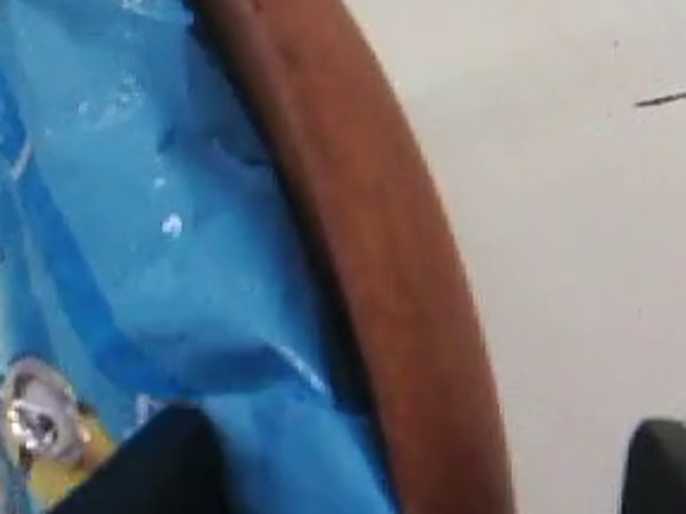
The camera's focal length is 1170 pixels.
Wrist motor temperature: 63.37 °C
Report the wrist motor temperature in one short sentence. The wrist motor temperature is 63.37 °C.
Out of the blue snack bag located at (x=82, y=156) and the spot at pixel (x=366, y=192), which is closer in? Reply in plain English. The spot at pixel (x=366, y=192), by the look of it.
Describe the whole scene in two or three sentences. A curved brown rim runs from the top of the view down to the bottom, with a shiny, crinkled blue plastic package on its left. On the right is a pale surface with a short dark mark near the edge. Dark, blurry gripper fingertips show at the bottom left and bottom right.
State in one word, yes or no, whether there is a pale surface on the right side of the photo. Yes
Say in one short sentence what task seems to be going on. The gripper seems to be reaching for the curved brown rim, perhaps to grasp it or the blue package beside it.
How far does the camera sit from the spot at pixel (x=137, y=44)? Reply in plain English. About 13.4 centimeters.
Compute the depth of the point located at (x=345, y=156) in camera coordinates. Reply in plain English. Close to 10.3 centimeters.
